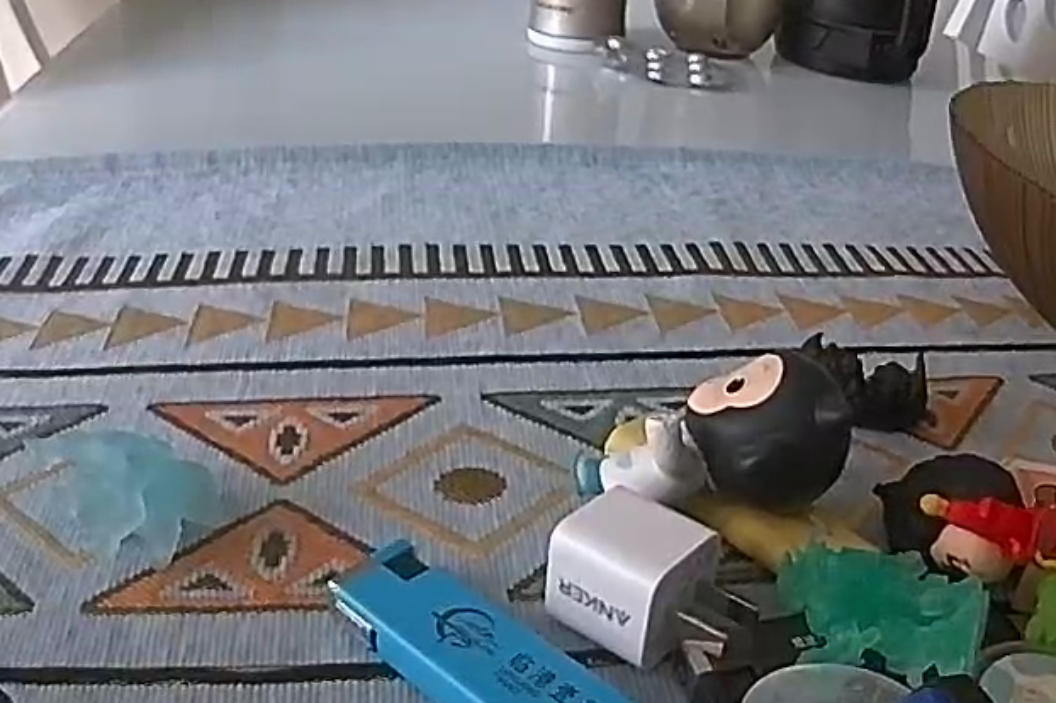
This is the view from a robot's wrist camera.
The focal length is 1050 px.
- Please tell me the depth of the white charger as seen from the camera. A rough figure will do.
- 21 centimeters.
- Is the white charger small enough across to fit a 7 centimeters opening?
- Yep.
- Next, the distance between the blue stick located at [505, 683] and the white charger located at [629, 573]. A rough figure will do.
- 3 centimeters.
- Depth of the blue stick from the viewer? A rough figure will do.
- 20 centimeters.
